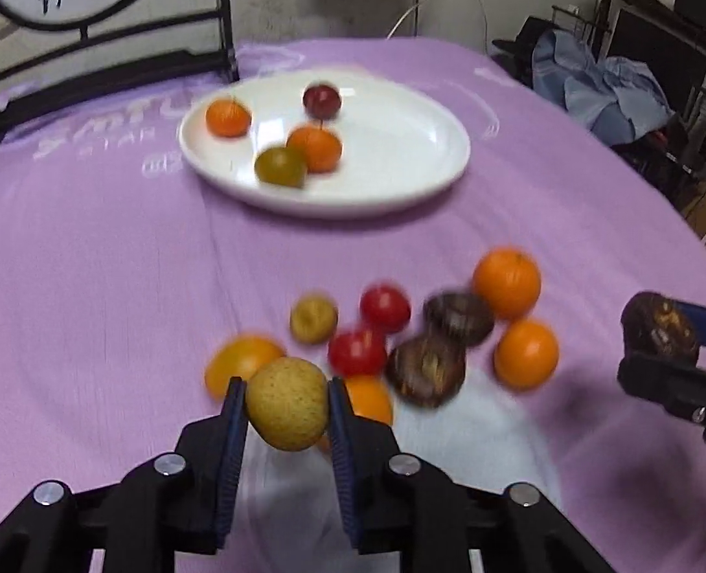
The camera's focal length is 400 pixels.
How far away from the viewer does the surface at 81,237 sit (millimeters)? 247 mm
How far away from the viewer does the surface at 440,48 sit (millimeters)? 582 mm
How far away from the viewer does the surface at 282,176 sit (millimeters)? 269 mm
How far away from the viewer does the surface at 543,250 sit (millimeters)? 292 mm
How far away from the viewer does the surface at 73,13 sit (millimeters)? 288 mm
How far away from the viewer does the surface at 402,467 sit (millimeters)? 81 mm
